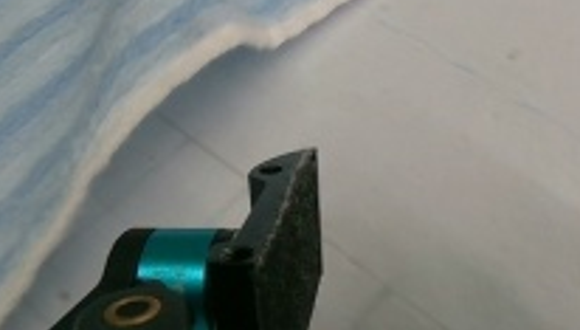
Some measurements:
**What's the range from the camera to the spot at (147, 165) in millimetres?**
The camera is 147 millimetres from the spot at (147, 165).

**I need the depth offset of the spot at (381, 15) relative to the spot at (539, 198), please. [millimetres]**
The gap is 35 millimetres.

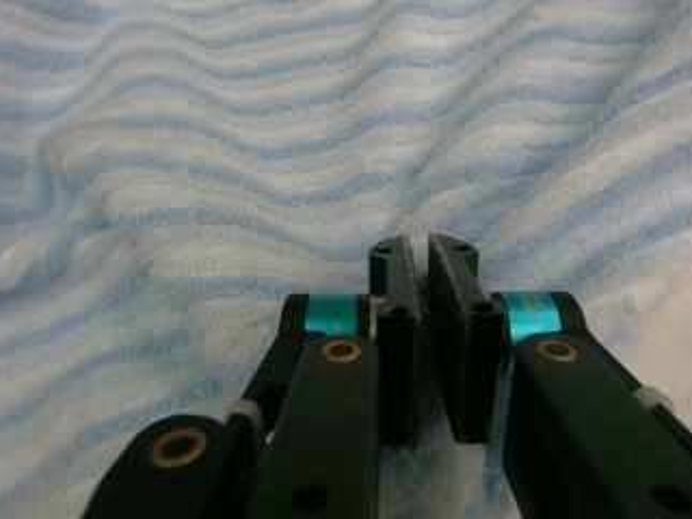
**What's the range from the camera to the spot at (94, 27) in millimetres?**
The camera is 191 millimetres from the spot at (94, 27).

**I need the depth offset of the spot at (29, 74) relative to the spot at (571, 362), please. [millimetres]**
The gap is 119 millimetres.

